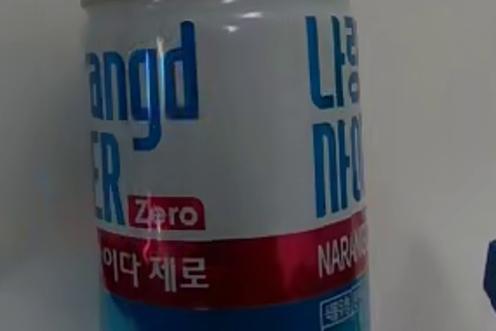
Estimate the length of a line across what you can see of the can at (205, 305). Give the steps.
Real size ~ 4.8 cm
Opposite edges: (101, 311), (367, 298)
Apparent size = sqrt((367 - 101)**2 + (311 - 298)**2) = 266 px
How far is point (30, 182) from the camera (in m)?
0.149
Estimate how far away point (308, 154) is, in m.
0.116
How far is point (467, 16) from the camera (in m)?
0.186
